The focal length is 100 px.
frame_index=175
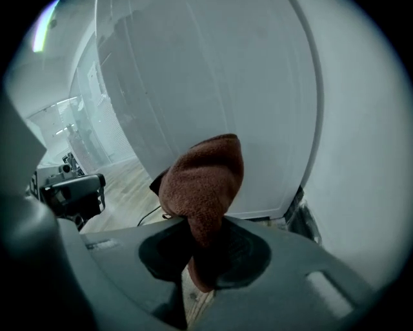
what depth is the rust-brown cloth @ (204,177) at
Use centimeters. 8
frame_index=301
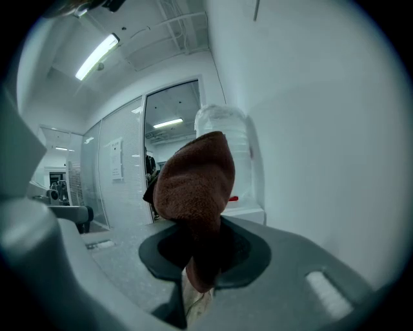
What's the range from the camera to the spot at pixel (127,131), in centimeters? 126
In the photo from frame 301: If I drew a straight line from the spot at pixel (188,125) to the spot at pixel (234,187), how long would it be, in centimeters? 386
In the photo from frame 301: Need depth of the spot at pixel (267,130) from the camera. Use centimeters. 28
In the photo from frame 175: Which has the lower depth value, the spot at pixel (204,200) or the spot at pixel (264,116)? spot at pixel (204,200)
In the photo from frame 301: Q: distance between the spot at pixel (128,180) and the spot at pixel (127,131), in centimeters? 78
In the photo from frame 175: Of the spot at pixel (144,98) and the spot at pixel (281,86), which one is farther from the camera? spot at pixel (144,98)
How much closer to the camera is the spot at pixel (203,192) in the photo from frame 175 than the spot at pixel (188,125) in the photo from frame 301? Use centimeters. 364
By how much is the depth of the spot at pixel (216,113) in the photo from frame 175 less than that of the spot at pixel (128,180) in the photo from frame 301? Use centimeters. 112
